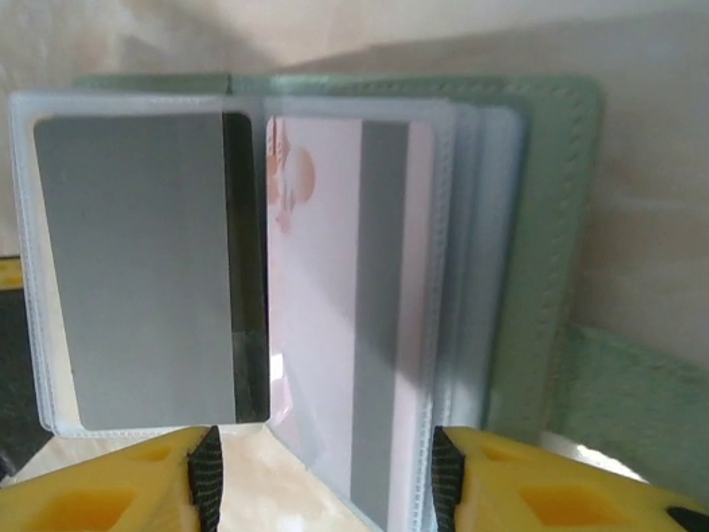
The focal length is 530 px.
Between the white credit card near <324, 301> and the spot at <702, 158>, the more distant from the lens is the white credit card near <324, 301>.
The grey credit card near <136, 274> is at a depth of 13 cm.
A string stretched from the white credit card near <324, 301> to the grey credit card near <136, 274> would measure 5 cm.
Of the spot at <20, 53> and the spot at <406, 218>, the camera is farther from the spot at <20, 53>.
